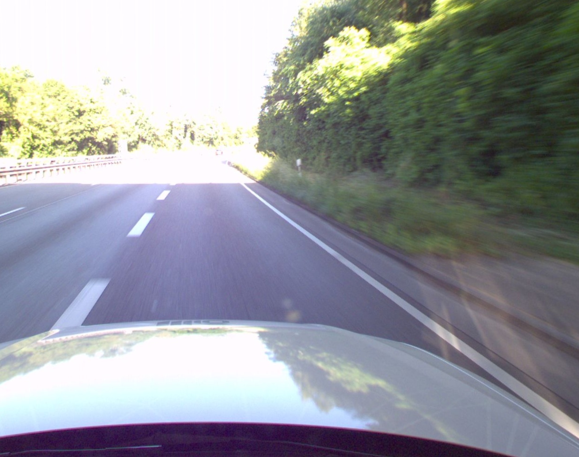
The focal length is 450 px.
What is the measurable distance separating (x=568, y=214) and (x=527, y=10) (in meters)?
4.42

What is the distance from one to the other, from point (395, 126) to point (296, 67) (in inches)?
445

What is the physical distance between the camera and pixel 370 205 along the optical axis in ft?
28.6

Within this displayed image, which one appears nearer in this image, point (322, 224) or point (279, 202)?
point (322, 224)

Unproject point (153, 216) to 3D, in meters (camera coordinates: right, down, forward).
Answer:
(-3.16, -0.23, 10.09)

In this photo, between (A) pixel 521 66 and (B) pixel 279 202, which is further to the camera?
(B) pixel 279 202

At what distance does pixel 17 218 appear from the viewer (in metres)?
9.35

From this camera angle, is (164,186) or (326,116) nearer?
(164,186)

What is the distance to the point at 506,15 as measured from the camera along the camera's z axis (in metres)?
10.3

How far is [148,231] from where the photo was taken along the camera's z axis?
829cm

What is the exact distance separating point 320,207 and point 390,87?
19.7ft

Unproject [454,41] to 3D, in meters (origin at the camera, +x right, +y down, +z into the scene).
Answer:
(4.08, -4.76, 12.14)

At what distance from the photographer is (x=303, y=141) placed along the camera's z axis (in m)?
28.4

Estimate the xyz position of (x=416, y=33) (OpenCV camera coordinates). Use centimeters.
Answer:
(371, -584, 1409)

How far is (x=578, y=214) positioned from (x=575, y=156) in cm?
99

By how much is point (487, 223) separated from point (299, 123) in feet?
67.2

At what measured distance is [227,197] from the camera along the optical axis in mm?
14418

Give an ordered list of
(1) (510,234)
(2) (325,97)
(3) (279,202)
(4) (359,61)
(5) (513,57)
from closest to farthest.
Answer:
1. (1) (510,234)
2. (5) (513,57)
3. (3) (279,202)
4. (4) (359,61)
5. (2) (325,97)

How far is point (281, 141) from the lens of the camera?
3657cm

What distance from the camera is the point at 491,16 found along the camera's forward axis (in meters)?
10.6

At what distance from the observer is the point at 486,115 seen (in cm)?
998

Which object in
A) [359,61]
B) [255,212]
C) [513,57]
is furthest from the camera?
[359,61]

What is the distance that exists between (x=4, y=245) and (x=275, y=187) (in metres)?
11.1
